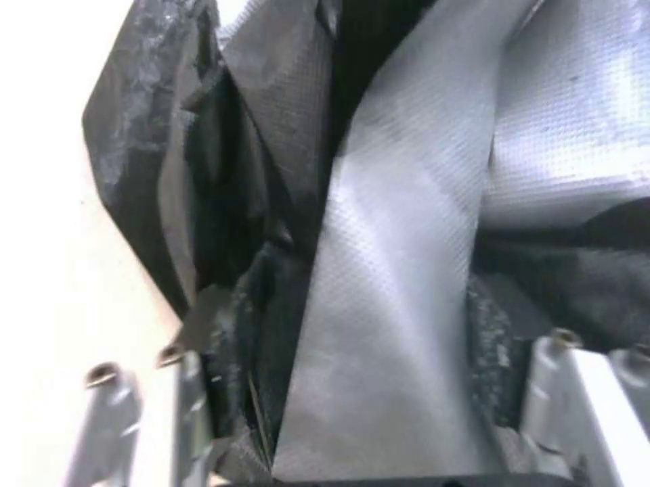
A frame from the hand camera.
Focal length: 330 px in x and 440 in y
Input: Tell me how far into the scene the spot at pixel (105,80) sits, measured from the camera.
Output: approx. 17.3 cm
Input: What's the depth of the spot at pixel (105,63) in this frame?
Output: approx. 17.4 cm
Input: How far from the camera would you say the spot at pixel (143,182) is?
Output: approx. 17.4 cm
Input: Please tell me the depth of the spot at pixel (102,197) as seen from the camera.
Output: approx. 17.6 cm
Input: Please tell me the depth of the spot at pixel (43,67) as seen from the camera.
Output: approx. 16.5 cm
